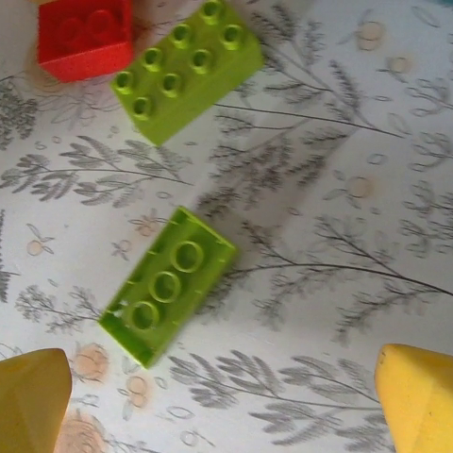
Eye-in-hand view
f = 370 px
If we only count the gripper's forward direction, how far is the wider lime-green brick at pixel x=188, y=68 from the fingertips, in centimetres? 10.2
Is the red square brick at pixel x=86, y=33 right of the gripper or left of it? left
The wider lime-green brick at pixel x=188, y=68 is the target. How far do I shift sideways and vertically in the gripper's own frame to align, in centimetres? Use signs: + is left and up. 1.4, 6.6
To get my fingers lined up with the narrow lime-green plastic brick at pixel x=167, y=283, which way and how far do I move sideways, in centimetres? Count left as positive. 2.3
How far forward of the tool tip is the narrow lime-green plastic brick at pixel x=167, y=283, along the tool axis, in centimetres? 6.4
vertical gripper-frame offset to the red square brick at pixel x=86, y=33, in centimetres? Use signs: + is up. 8.1
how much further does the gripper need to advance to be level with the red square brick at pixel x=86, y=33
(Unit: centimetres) 12.5
